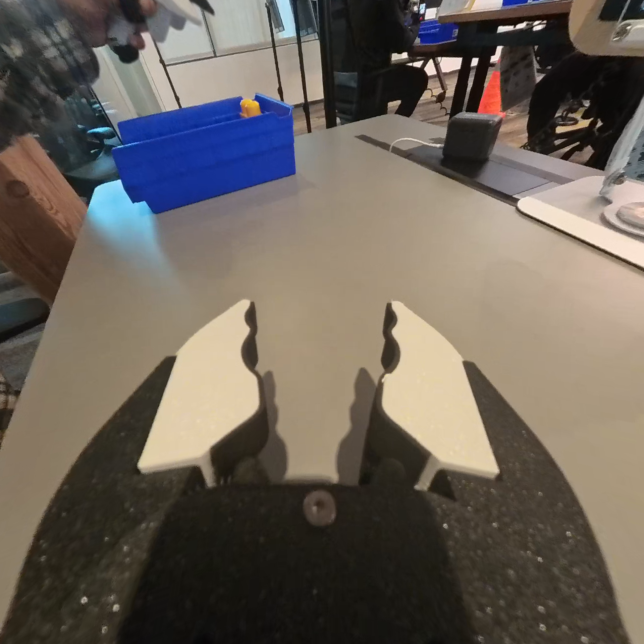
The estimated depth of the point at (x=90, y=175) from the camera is 1.816 m.
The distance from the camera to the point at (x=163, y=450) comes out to 0.062 m.
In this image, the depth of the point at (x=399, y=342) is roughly 0.098 m.
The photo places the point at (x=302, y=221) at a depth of 0.394 m.
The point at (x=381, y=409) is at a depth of 0.073 m.
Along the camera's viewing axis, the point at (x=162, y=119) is 0.528 m out.
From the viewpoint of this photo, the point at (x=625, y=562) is 0.132 m away.
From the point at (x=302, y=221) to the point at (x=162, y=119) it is 0.400 m.
